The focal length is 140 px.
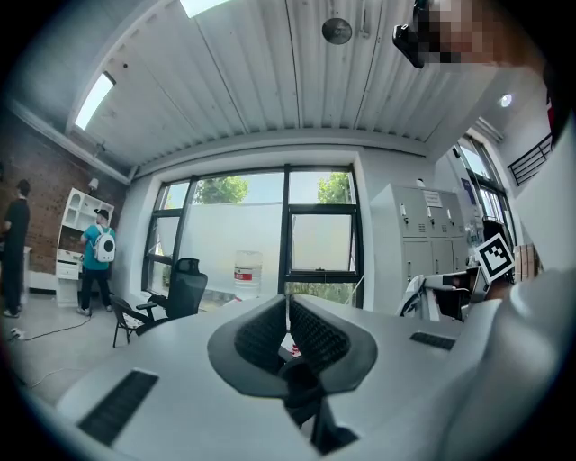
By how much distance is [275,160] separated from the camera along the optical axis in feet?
6.502

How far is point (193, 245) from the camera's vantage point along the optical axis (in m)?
2.022

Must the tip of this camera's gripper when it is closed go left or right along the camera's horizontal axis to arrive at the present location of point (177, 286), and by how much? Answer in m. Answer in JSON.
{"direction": "left", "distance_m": 1.302}

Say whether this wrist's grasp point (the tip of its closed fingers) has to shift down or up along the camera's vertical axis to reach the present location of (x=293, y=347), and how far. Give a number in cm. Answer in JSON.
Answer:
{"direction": "down", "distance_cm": 106.6}

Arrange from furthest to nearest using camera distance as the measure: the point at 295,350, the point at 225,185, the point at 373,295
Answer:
1. the point at 225,185
2. the point at 373,295
3. the point at 295,350

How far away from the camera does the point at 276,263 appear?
5.929ft

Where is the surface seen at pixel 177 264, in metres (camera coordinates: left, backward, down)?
(1.341, -1.371, 0.424)

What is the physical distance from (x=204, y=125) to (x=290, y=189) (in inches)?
65.61

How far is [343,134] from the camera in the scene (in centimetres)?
161.9

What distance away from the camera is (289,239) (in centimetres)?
174.1

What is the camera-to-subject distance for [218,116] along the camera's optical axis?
4.789ft

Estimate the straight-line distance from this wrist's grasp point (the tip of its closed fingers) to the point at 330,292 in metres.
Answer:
1.888

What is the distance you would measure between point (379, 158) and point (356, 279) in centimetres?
170.4

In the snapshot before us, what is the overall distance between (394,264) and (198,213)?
2.793m

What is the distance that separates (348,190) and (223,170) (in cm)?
215.5

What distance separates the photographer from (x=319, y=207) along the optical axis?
1.836 m

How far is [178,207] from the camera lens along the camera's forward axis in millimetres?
2294

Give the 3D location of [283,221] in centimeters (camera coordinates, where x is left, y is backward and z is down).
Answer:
(6.4, -176.9, -11.1)

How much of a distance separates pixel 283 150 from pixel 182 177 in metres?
2.228

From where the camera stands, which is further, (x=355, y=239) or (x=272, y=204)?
(x=272, y=204)

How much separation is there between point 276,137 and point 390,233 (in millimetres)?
1837

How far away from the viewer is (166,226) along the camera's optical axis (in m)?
2.216

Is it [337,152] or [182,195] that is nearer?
[337,152]

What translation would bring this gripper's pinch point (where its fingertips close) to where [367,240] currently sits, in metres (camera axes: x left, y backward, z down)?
(-0.930, -1.361, 0.080)

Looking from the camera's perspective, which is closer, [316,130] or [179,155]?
[316,130]

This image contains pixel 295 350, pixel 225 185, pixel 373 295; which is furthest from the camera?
pixel 225 185

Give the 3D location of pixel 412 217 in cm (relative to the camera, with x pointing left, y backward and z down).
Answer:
(-103.9, -90.2, -10.1)
